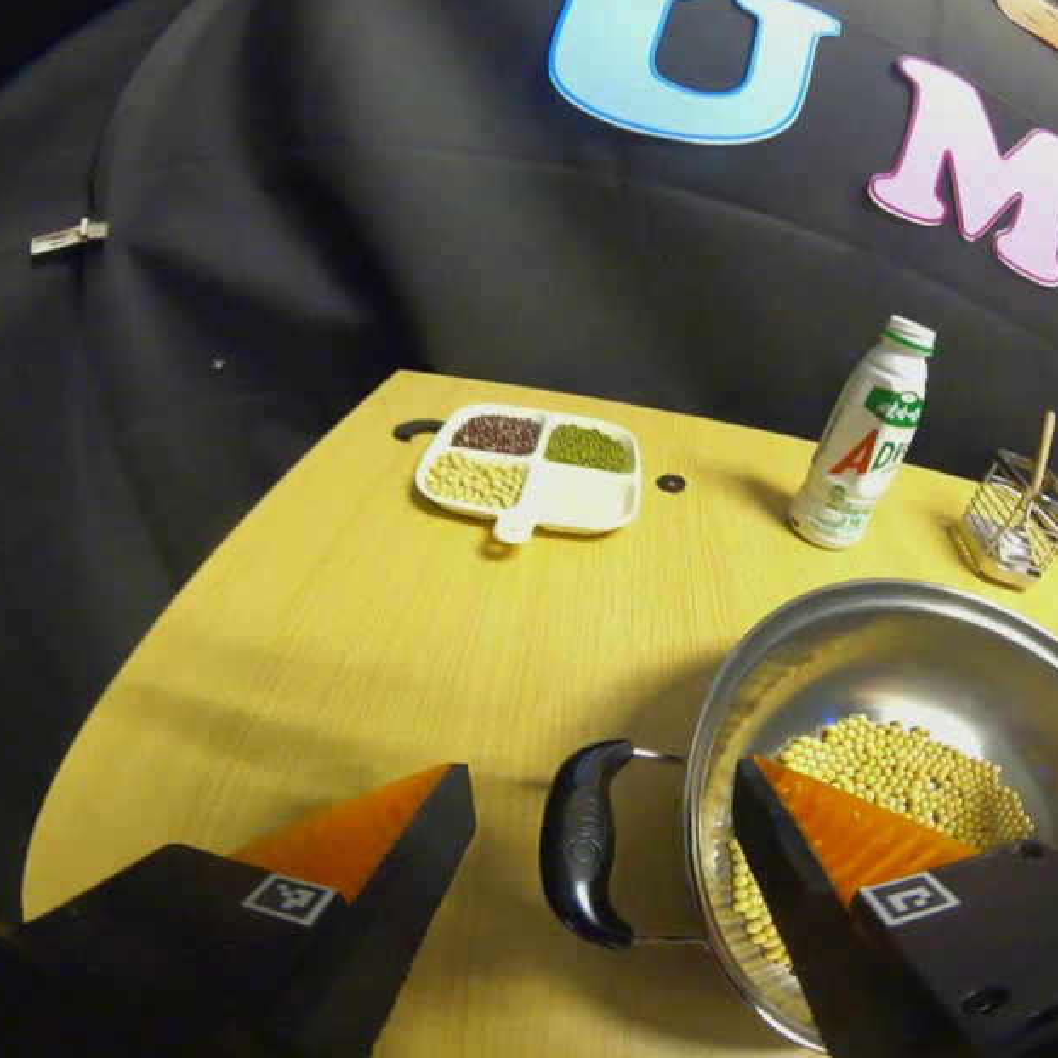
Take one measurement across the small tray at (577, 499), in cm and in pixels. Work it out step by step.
Physical size ≈ 16.2 cm
Edges: (419, 462), (640, 490)
Apparent size = √((640 − 419)² + (490 − 462)²) = 223 px
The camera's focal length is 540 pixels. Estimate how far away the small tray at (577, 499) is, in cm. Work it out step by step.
Distance = focal length × physical size / apparent size = 540 × 16.2 / 223 = 39.2 cm
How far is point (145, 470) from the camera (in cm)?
47.5
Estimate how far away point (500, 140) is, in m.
0.414
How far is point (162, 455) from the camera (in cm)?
49.0
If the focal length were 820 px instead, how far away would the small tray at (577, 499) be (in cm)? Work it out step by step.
Distance = focal length × physical size / apparent size = 820 × 16.2 / 223 = 59.6 cm
